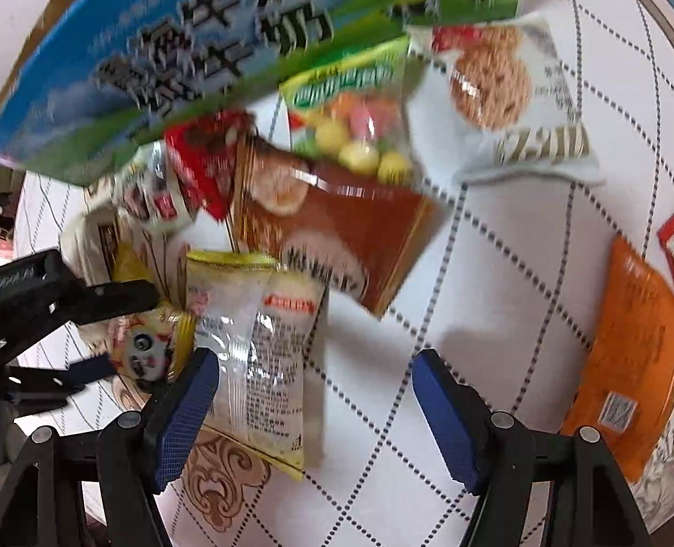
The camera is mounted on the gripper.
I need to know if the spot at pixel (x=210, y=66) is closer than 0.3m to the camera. Yes
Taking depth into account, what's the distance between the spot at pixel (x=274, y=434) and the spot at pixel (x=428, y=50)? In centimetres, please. 25.4cm
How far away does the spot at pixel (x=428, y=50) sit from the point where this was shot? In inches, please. 6.3in
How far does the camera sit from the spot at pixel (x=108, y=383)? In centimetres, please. 24.3cm
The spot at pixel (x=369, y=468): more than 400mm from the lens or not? No
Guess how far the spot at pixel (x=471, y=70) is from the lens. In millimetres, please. 155mm
